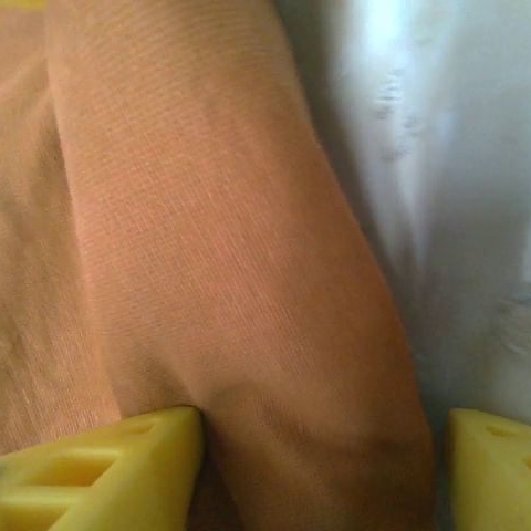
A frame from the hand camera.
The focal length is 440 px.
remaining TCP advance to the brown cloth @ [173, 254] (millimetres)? 6 millimetres
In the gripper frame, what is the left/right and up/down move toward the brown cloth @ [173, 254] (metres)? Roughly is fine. left 0.03 metres and up 0.04 metres
